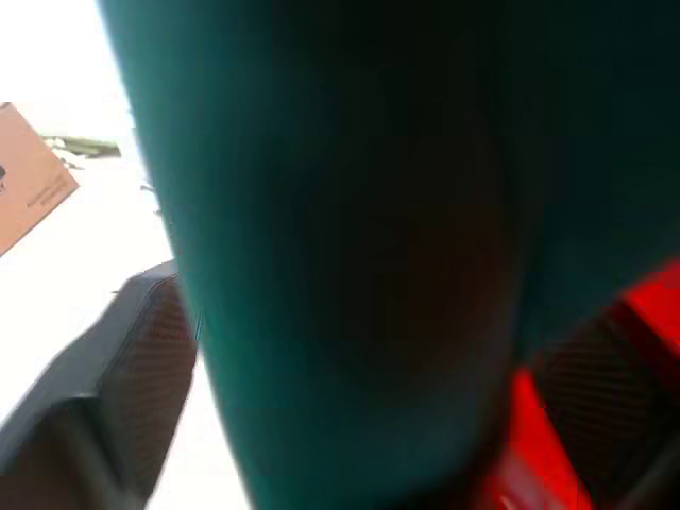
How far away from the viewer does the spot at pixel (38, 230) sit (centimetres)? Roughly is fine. roughly 47 cm
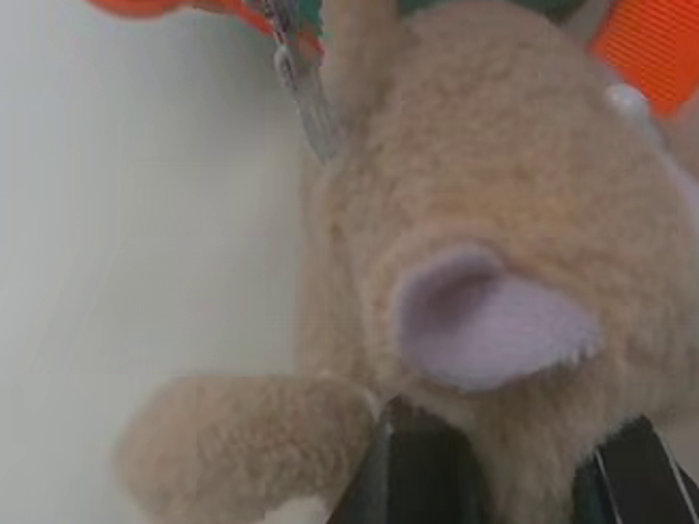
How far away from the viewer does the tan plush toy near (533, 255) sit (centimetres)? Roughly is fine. roughly 8 cm
